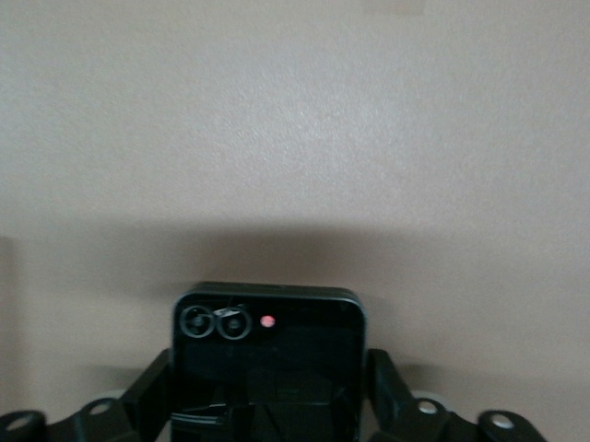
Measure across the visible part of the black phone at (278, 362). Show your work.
Actual size: about 7.2 cm
Edge pixels: (171, 362), (363, 362)
Size in the image = 363 - 171 = 192 px
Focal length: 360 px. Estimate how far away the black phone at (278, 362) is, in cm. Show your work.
Depth = focal length * actual size / size in the image = 360 * 7.2 / 192 = 13.5 cm
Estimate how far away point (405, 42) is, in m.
0.135
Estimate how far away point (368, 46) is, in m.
0.135
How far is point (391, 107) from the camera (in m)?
0.137
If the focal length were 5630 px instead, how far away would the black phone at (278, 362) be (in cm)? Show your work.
Depth = focal length * actual size / size in the image = 5630 * 7.2 / 192 = 211.1 cm
